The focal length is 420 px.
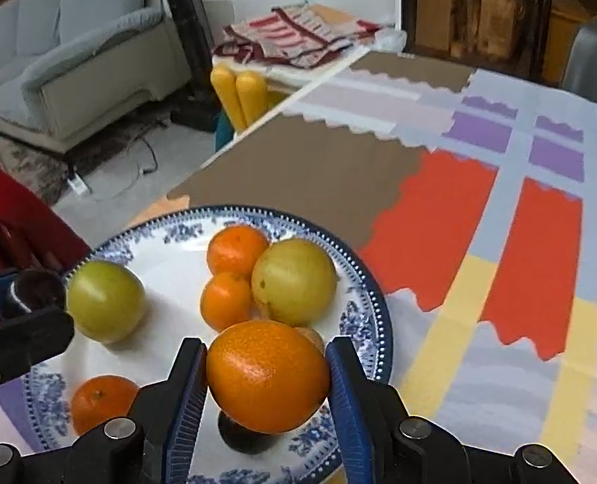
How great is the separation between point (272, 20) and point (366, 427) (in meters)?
1.531

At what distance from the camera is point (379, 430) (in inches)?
3.17

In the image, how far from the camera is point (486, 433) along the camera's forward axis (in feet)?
0.607

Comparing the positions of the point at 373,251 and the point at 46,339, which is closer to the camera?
the point at 46,339

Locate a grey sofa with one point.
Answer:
(69, 41)

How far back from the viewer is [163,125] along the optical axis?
6.521 ft

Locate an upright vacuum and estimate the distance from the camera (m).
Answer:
[185,7], 1.556 m

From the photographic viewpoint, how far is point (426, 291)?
0.256 m

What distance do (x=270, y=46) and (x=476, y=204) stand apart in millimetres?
1080

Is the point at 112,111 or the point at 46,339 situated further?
the point at 112,111

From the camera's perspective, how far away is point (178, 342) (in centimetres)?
23.4

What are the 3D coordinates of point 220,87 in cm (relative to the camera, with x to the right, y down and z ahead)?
(-23.1, -46.8, 119.5)

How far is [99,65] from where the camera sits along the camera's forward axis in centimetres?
152.3

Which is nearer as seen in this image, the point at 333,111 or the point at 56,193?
the point at 333,111

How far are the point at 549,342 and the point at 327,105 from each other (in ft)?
1.093

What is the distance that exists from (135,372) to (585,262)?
0.315 meters

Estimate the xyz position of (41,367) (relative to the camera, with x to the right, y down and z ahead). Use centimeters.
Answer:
(-15.1, 7.6, 20.8)

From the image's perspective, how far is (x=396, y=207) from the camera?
12.44 inches

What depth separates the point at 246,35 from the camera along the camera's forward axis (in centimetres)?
129.1
